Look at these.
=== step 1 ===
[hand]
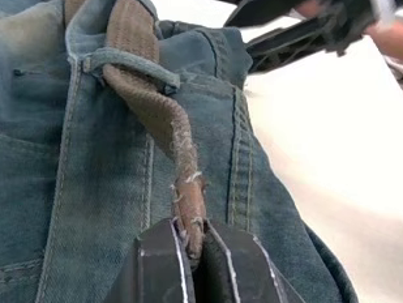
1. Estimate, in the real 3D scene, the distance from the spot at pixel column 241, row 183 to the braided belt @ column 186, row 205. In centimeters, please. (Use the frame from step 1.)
Around 15.6 cm
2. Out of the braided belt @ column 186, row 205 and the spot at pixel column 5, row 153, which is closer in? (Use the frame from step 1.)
The braided belt @ column 186, row 205
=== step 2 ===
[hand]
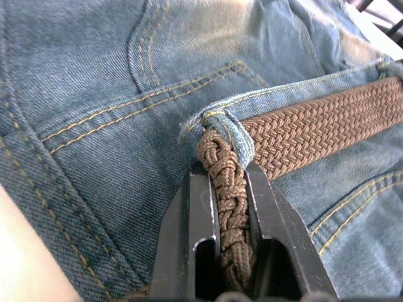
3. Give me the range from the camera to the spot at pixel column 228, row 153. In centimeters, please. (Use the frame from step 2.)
Around 7.4 cm
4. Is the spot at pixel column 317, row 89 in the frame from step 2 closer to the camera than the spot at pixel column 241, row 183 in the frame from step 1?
Yes
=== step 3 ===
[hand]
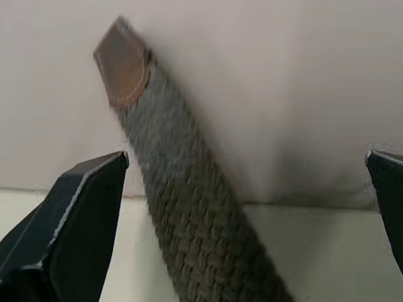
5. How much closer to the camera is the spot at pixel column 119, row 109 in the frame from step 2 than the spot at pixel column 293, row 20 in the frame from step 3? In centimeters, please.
4.8 cm
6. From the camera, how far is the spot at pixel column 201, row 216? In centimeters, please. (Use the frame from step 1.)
Around 9.0 cm
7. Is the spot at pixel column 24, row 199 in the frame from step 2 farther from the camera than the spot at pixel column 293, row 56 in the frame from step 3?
No
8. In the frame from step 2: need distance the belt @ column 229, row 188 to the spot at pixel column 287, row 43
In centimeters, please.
Around 18.5 cm
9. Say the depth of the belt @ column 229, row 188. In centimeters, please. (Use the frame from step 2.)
Around 6.6 cm
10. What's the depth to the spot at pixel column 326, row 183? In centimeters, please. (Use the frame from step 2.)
Around 12.4 cm
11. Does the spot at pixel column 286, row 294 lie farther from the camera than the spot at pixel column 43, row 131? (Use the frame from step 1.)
No
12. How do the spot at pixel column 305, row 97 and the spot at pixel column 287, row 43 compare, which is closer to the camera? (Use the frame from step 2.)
The spot at pixel column 305, row 97
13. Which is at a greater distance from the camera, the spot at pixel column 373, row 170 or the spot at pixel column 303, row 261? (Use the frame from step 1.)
The spot at pixel column 373, row 170
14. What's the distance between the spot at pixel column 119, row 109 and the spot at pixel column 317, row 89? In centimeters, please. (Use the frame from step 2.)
Around 11.7 cm
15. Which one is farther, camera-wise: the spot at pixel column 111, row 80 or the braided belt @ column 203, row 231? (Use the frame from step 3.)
The spot at pixel column 111, row 80
